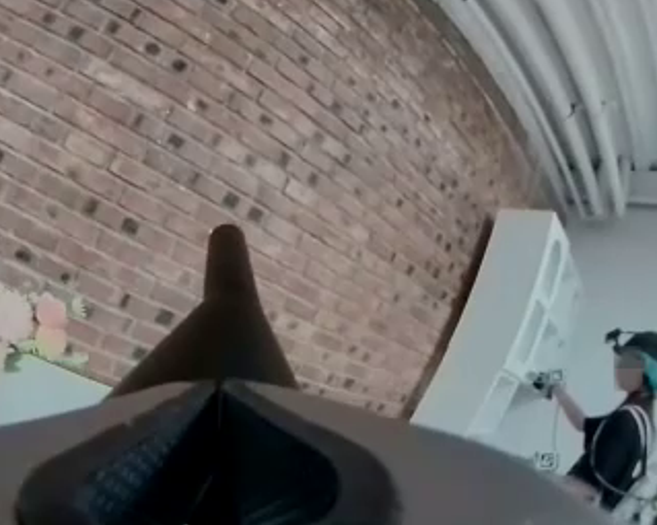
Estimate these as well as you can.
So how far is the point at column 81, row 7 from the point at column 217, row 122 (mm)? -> 457 millimetres
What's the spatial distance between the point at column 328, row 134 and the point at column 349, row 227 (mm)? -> 294 millimetres
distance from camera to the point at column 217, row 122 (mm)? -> 690 millimetres
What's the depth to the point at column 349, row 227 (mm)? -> 1009 millimetres
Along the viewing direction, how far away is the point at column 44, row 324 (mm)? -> 249 millimetres
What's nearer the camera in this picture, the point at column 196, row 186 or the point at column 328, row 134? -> the point at column 196, row 186
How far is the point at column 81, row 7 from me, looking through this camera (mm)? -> 421 millimetres
